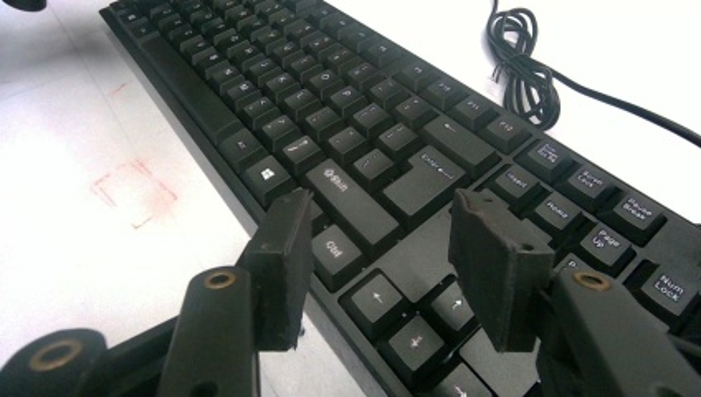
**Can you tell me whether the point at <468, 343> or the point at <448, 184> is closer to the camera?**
the point at <468, 343>

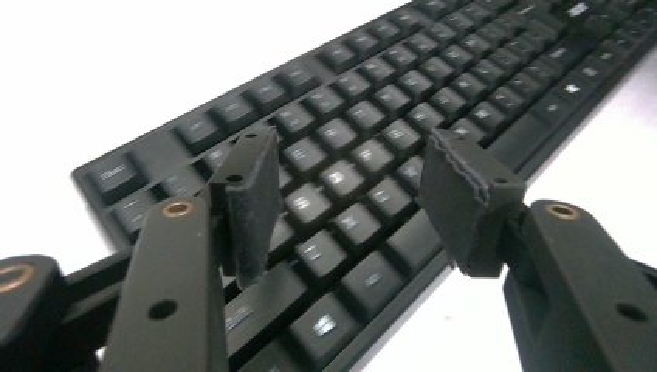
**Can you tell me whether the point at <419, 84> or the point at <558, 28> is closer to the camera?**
the point at <419, 84>

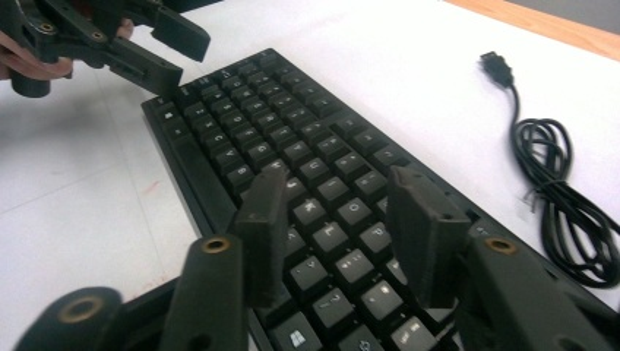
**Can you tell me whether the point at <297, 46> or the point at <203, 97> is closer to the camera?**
the point at <203, 97>

